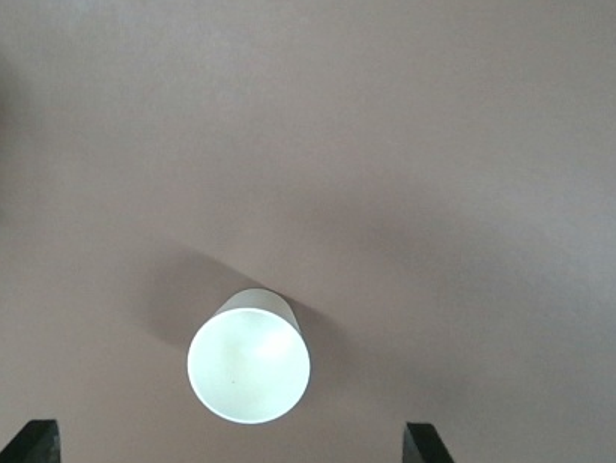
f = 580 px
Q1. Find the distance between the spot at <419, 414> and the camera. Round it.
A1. I'd estimate 46cm.

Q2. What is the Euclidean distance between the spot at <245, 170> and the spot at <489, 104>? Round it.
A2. Around 18cm.

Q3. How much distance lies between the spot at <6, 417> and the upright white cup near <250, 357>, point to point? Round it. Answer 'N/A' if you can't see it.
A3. Somewhere around 23cm.

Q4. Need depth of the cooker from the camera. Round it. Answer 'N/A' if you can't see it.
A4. N/A

